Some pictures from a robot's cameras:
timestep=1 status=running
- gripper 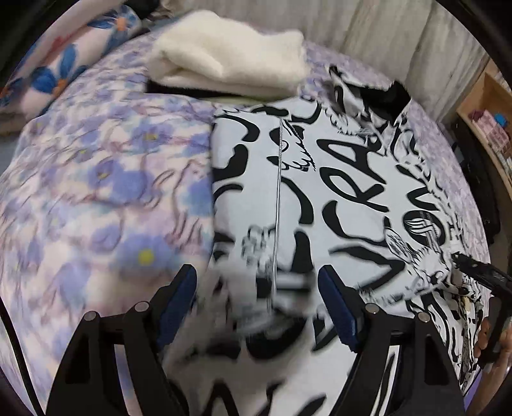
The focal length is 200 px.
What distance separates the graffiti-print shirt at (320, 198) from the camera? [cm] around 19.9cm
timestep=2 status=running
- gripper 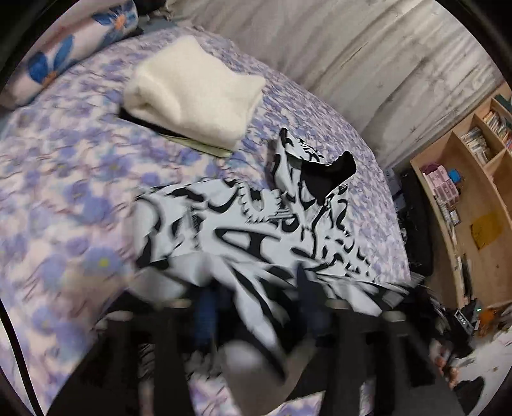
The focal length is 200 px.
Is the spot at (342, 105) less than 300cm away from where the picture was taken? yes
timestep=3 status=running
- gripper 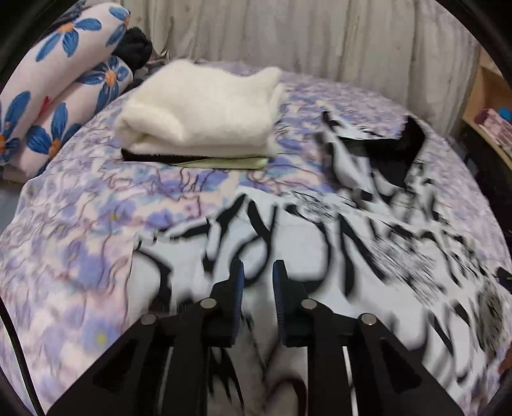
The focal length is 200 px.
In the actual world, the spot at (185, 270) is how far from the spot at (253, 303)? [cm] around 6.3cm
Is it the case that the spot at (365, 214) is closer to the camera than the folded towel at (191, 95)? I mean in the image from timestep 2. no
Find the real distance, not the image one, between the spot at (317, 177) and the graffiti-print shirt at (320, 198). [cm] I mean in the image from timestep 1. around 2.8cm
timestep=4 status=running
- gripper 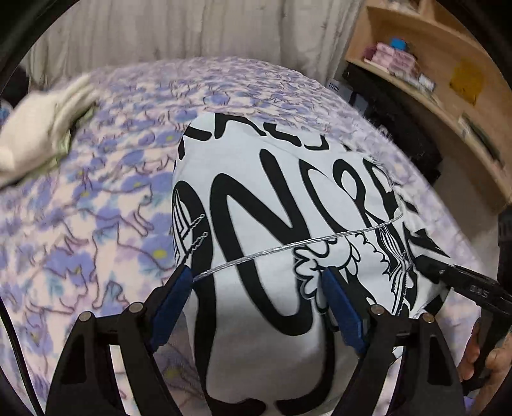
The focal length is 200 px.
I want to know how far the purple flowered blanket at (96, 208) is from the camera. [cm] around 18.7cm
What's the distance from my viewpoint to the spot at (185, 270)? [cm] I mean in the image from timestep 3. around 15.5cm
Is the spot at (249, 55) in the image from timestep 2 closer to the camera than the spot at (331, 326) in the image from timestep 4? no
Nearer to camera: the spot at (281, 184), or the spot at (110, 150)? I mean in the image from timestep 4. the spot at (281, 184)
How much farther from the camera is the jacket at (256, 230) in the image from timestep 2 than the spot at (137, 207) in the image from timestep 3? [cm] 10.7cm
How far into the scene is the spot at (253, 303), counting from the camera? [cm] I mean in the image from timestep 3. around 15.0cm
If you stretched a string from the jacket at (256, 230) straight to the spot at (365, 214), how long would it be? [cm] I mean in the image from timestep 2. around 51.9cm
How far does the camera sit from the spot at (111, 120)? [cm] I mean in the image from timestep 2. around 27.2cm
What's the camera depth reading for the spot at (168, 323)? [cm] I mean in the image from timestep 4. around 7.3cm
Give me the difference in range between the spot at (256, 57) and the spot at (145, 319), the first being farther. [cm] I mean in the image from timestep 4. around 88.2cm
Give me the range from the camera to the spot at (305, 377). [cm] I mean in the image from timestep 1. around 11.7cm
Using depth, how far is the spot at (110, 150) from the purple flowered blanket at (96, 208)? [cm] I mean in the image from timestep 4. around 12.3cm
